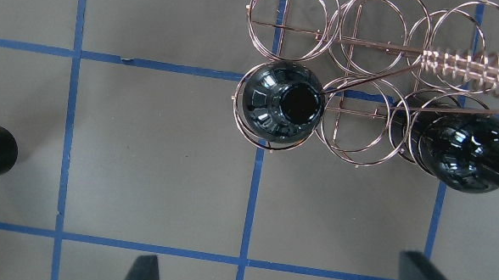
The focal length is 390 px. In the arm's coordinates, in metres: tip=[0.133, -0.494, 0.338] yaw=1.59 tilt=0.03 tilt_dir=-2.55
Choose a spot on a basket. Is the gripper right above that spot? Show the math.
Basket: pixel (360, 31)
Going straight down, the gripper lands at: (262, 145)
Gap right in the picture ≈ 0.123 m
Gap up in the picture ≈ 0.139 m
Picture right, in the arm's axes = (cos(yaw), sin(yaw)) = (cos(1.59), sin(1.59)) = (-0.019, 1.000)
Picture up, in the arm's axes = (-sin(yaw), cos(yaw)) = (-1.000, -0.019)
Move = gap right · picture right + gap up · picture up = 0.123 · (-0.019, 1.000) + 0.139 · (-1.000, -0.019) = (-0.141, 0.120) m
Goal = tip + move = (0.133, -0.494) + (-0.141, 0.120) = (-0.008, -0.374) m
Distance to move = √((-0.141)² + 0.120²) = 0.185 m
Lined up (within 0.02 m)? 0.185 ≥ 0.02, so no
